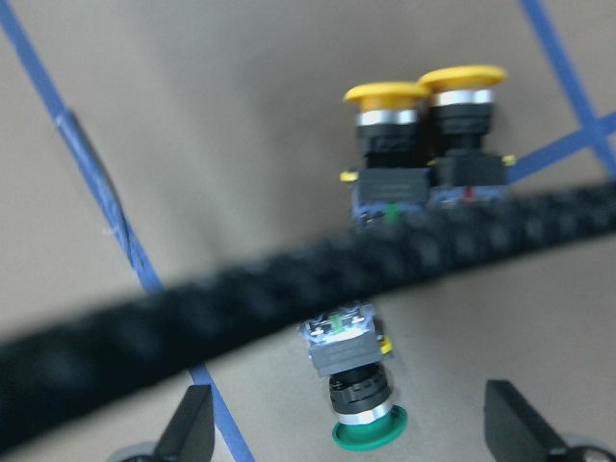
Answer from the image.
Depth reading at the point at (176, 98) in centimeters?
23.3

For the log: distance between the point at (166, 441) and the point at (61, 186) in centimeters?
17.5

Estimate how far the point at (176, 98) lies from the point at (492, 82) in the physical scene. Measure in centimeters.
15.5

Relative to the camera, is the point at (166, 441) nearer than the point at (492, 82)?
yep

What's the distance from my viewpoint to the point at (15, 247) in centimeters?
24.0

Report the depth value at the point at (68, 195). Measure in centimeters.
23.7

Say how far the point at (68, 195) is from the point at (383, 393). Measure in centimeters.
19.2

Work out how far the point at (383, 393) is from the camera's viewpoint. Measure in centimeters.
21.6

